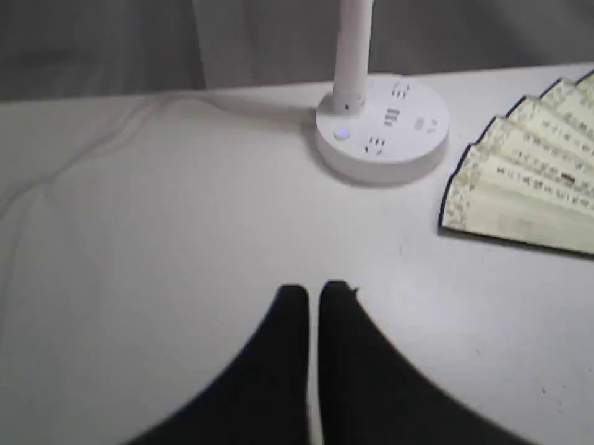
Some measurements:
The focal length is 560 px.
1. Let me know the depth of the spot at 129,345. (Unit: m)
The depth is 0.472 metres.
2. I want to know how far the fan near 580,166 is from the camera. (Unit: m)
Maybe 0.563 metres.
3. the camera and the spot at 466,263 less than 1.1 metres apart?
Yes
4. How far away from the viewer does the spot at 429,405 sit (m)?
I'd say 0.073 metres.
5. which of the spot at 482,223 and the spot at 494,377 does the camera see from farther away
The spot at 482,223 is the more distant one.
6. So how far away from us is the spot at 108,106 in this picture (m)?
Looks like 0.670 metres.
7. Between the spot at 494,377 and the fan near 580,166, what's the distance (m)?
My estimate is 0.254 metres.
